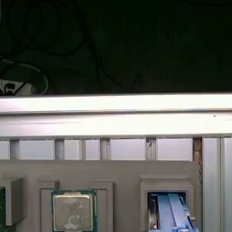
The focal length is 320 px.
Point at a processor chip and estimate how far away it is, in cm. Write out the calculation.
Location: (74, 212)
Endpoints: (51, 212), (97, 212)
Size in pixels = 97 − 51 = 46 px
Actual size ≈ 3.7 cm
Depth = focal length × actual size ÷ size in pixels = 320 × 3.7 ÷ 46 = 25.7 cm
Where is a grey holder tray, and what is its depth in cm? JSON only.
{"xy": [123, 175], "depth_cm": 26.8}
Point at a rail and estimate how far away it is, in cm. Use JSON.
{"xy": [151, 114], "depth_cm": 27.6}
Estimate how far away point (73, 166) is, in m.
0.268
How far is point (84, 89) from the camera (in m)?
1.109
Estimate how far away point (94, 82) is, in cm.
110.8
